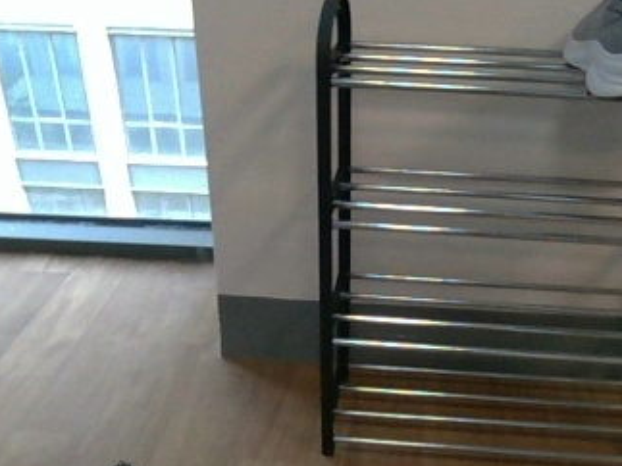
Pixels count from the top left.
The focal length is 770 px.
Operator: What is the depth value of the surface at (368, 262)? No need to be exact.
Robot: 45in.
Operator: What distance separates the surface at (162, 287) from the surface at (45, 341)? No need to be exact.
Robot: 9in.
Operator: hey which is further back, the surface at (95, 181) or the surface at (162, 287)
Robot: The surface at (95, 181).
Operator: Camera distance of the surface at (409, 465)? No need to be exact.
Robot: 38in.
